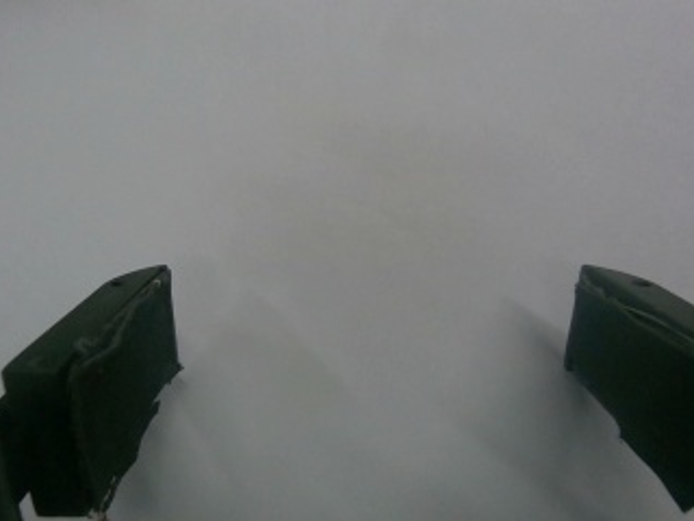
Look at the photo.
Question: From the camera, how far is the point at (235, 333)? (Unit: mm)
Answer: approx. 111 millimeters

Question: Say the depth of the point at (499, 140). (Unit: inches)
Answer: approx. 5.5 inches

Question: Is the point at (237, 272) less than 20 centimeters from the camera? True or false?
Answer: true

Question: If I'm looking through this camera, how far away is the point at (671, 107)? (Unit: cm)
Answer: approx. 14.7 centimeters

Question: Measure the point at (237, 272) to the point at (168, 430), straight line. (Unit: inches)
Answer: approx. 1.6 inches

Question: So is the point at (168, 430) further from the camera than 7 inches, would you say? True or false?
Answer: false

